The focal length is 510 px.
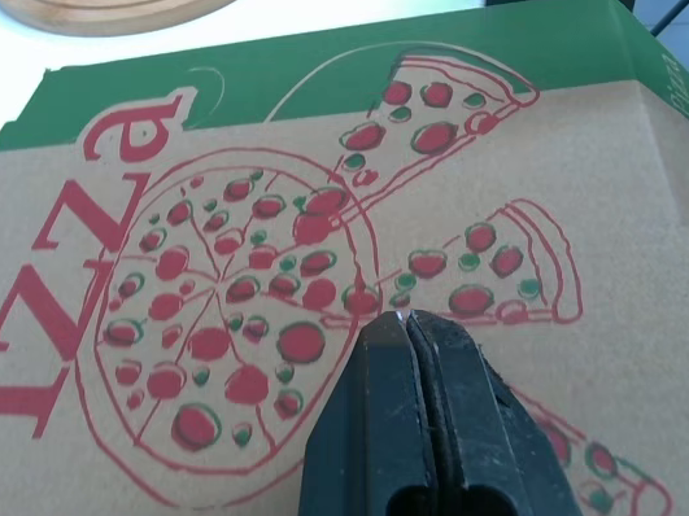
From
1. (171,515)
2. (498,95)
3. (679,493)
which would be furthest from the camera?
(498,95)

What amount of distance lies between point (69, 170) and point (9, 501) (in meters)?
0.107

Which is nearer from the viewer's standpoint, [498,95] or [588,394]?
[588,394]

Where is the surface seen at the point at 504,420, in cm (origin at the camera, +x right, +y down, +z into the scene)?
(2.1, 2.2, 6.7)

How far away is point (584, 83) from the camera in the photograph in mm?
138

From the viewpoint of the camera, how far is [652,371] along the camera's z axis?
0.290 ft

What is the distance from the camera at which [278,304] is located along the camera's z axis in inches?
4.88

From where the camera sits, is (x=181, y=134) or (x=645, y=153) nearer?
(x=645, y=153)

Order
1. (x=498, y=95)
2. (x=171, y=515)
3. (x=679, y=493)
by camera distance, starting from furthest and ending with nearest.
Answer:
(x=498, y=95) → (x=171, y=515) → (x=679, y=493)

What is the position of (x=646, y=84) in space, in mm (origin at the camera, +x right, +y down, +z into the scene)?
(79, -45, 133)

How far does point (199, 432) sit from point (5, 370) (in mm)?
61

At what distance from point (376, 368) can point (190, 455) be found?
0.056 metres

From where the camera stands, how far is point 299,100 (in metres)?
0.166

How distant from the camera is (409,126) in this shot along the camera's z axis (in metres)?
0.145

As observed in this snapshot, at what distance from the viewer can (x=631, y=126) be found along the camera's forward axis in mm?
125

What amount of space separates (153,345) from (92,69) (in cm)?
14.0

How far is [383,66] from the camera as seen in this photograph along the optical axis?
0.537 feet

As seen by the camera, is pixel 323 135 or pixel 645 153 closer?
pixel 645 153

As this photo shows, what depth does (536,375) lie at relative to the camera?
9.6cm

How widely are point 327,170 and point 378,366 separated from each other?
81 millimetres

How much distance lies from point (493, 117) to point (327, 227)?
0.177 ft

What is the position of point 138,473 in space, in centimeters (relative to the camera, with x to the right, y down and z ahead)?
(-4.4, 4.6, 10.8)

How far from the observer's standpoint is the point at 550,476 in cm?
6.0
